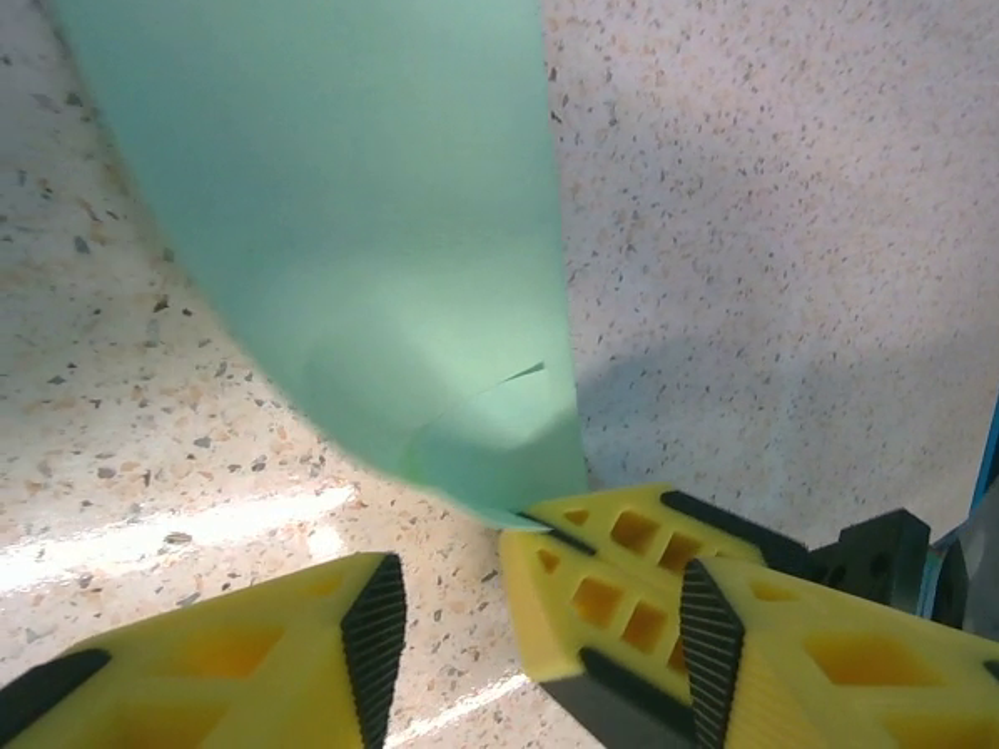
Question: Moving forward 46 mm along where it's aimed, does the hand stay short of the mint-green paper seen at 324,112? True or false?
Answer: true

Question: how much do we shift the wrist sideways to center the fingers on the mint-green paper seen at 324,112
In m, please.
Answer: left by 0.044 m

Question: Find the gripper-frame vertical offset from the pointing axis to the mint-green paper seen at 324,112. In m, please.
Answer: up by 0.056 m

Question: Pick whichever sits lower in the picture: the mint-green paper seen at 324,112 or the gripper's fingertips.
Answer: the gripper's fingertips

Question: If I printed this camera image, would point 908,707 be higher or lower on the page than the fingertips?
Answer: lower

